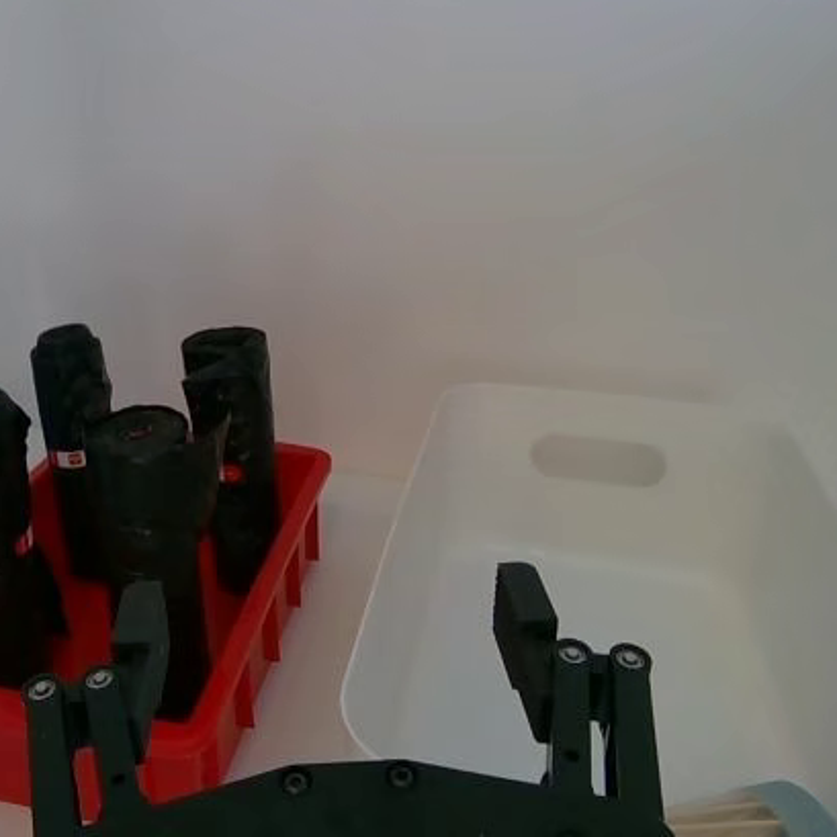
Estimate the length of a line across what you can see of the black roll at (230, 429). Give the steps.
True size ~ 15.9 cm
Opposite edges: (223, 328), (242, 593)
Size in the image = sqrt((242 - 223)**2 + (593 - 328)**2) = 266 px
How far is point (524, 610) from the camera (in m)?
0.148
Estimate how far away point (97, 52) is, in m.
0.557
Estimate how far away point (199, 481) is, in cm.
34.8
